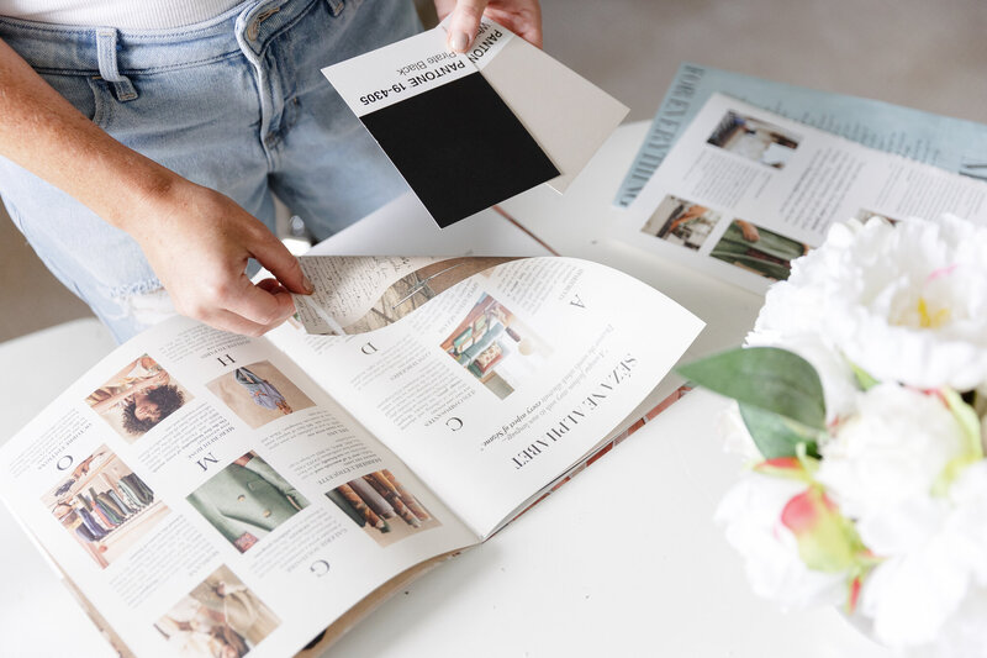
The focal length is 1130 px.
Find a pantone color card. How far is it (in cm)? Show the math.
Location: (441, 126)
Opposite edges: (357, 57), (522, 190)
Size in pixels = √((522 - 357)² + (190 - 57)²) = 212 px
Actual size ≈ 13.6 cm
Depth = focal length × actual size / size in pixels = 1130 × 13.6 / 212 = 72.5 cm
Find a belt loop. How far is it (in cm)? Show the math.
Location: (111, 64)
Opposite edges: (100, 27), (125, 100)
Size in pixels = √((125 - 100)² + (100 - 27)²) = 77 px
Actual size ≈ 5.1 cm
Depth = focal length × actual size / size in pixels = 1130 × 5.1 / 77 = 74.8 cm
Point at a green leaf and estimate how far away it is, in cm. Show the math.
Location: (764, 382)
Opposite edges: (677, 368), (824, 400)
Size in pixels = √((824 - 677)² + (400 - 368)²) = 150 px
Actual size ≈ 6.8 cm
Depth = focal length × actual size / size in pixels = 1130 × 6.8 / 150 = 51.2 cm
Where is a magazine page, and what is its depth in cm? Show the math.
Location: (501, 377)
Opposite edges: (349, 410), (697, 332)
Size in pixels = √((697 - 349)² + (410 - 332)²) = 357 px
Actual size ≈ 23.3 cm
Depth = focal length × actual size / size in pixels = 1130 × 23.3 / 357 = 73.8 cm
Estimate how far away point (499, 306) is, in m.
0.769
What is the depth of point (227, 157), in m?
0.847
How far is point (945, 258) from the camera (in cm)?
51.6
